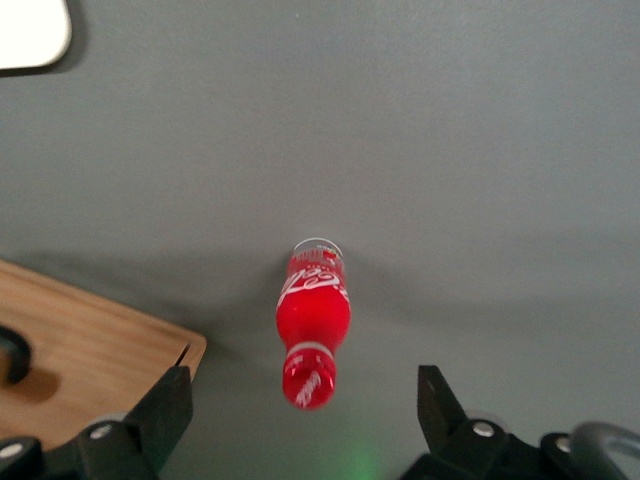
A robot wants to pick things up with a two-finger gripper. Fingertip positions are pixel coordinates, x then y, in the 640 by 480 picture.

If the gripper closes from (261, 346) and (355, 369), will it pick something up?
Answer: Yes

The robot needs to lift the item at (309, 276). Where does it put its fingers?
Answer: [[275, 339], [347, 359]]

